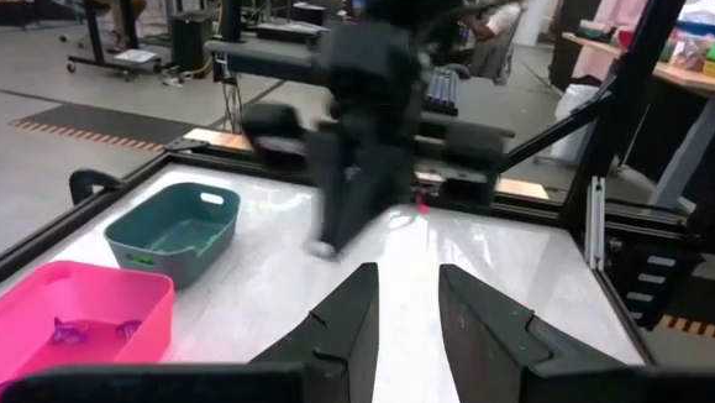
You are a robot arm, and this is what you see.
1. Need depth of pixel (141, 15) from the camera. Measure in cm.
~451.5 centimetres
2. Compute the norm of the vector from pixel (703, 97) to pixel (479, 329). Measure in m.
~2.621 metres
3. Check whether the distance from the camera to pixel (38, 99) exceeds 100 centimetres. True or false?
true
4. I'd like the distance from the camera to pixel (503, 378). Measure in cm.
~6.5 centimetres
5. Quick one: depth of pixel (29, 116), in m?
~2.910 metres
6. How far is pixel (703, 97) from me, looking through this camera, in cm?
~195.6 centimetres
